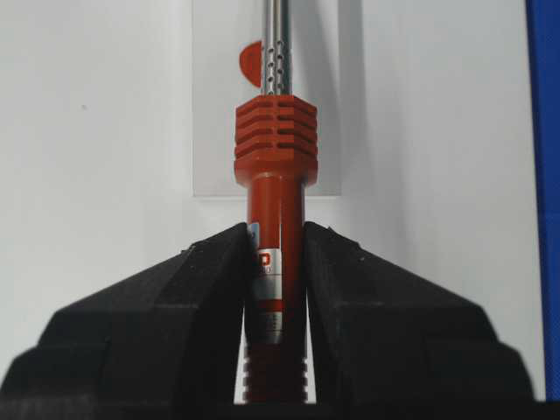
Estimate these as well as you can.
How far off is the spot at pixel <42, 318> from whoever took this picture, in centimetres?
I'd say 23.4 centimetres.
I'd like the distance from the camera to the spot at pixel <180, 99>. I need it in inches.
It's 9.3 inches away.
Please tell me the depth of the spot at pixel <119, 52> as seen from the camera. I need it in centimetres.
Depth: 24.1 centimetres.
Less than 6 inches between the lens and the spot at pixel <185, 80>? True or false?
False
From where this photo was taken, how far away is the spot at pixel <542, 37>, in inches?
Somewhere near 9.8 inches.
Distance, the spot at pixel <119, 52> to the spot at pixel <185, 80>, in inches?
1.2 inches
